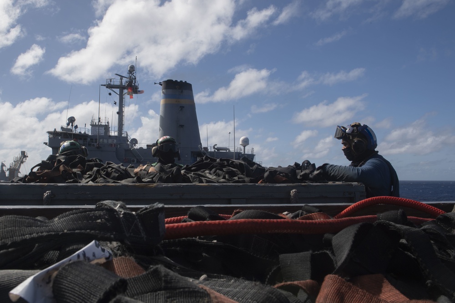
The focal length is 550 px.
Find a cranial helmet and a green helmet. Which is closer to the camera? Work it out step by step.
Cranial helmet: at (357, 136), depth: about 390.1 cm
Green helmet: at (72, 149), depth: about 476.3 cm
Depths: 390.1 < 476.3
Closer to the camera: cranial helmet
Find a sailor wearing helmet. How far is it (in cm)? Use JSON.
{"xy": [361, 163], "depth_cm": 390.1}
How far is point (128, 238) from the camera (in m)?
1.968
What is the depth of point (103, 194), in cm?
335.3
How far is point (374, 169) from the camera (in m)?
3.721
